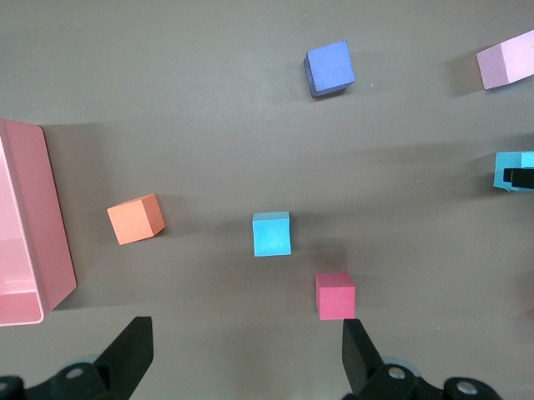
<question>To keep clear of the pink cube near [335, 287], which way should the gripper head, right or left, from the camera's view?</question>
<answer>Left.</answer>
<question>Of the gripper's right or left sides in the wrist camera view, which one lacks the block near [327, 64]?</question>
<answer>Left.</answer>
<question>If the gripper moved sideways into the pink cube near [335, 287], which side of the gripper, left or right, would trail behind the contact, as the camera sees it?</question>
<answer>Left.</answer>
